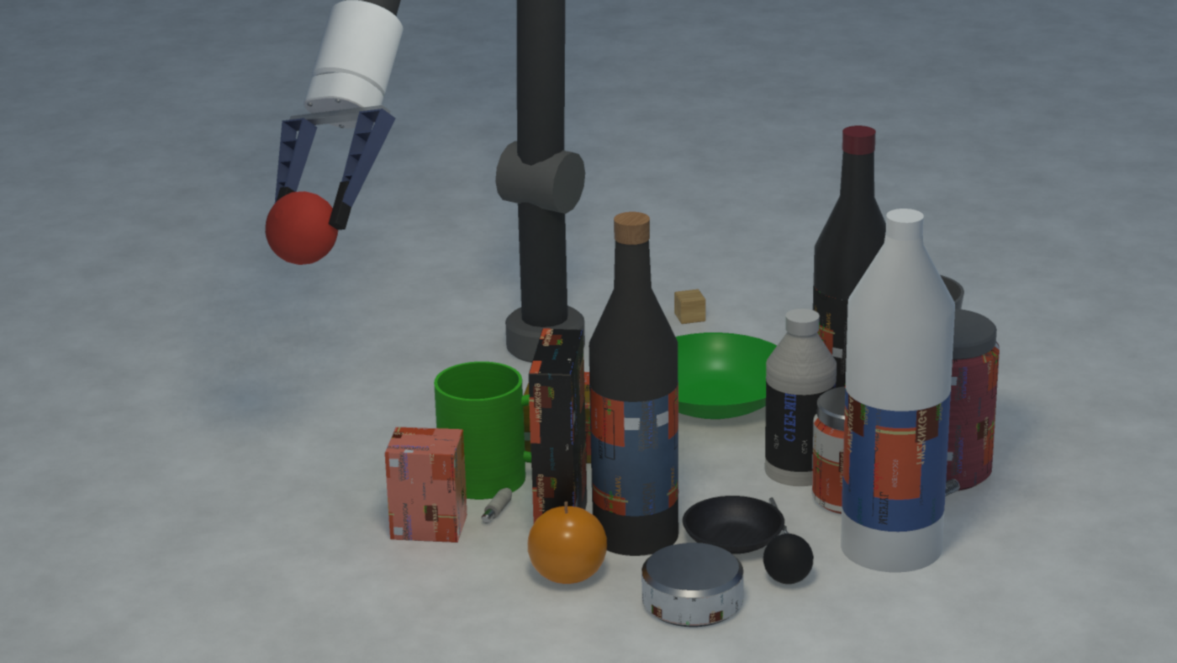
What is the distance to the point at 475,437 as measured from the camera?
2.079 meters

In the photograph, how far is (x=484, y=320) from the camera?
2456 mm

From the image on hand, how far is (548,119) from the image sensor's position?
2.265 meters

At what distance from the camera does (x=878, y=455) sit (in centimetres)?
193.5

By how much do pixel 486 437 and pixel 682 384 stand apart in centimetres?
29.0

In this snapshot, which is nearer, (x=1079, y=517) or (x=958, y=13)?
(x=1079, y=517)

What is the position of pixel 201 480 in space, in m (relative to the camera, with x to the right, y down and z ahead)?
(-0.359, 0.138, 2.149)

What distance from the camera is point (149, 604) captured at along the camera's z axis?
1.955m

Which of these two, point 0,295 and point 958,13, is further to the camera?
point 958,13

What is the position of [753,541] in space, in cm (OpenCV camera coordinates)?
(14.4, 18.3, 202.2)

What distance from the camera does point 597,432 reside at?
197.9cm

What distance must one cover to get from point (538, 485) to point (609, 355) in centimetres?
13.9

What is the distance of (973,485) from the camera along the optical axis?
82.77 inches

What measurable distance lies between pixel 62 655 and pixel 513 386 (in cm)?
48.1

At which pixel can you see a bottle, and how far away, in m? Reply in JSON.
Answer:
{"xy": [897, 405], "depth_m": 1.910}

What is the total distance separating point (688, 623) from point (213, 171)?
3.916 feet

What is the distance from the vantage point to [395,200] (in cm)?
276.7

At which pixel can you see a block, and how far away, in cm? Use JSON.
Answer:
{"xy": [689, 306], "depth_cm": 242.9}

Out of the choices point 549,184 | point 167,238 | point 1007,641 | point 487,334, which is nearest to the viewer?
point 1007,641
